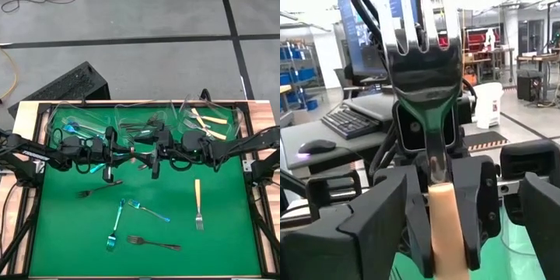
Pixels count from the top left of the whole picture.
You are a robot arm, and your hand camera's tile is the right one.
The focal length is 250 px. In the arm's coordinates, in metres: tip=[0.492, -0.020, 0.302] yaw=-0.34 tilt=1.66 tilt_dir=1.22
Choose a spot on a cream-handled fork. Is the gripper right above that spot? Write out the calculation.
Cream-handled fork: pixel (425, 73)
Going straight down, the gripper lands at: (469, 236)
Error right in the picture ~ -0.011 m
Error up in the picture ~ 0.013 m
Picture right, in the arm's axes = (cos(yaw), sin(yaw)) = (cos(-0.34), sin(-0.34)) = (0.943, -0.333)
Picture up, in the arm's axes = (-sin(yaw), cos(yaw)) = (0.333, 0.943)
Move = error right * picture right + error up * picture up = -0.011 * (0.943, -0.333) + 0.013 * (0.333, 0.943) = (-0.006, 0.016) m
Target = tip + move = (0.492, -0.020) + (-0.006, 0.016) = (0.486, -0.004) m
Distance to move = sqrt((-0.006)**2 + 0.016**2) = 0.017 m
Lined up (within 0.02 m)? 0.017 < 0.02, so yes
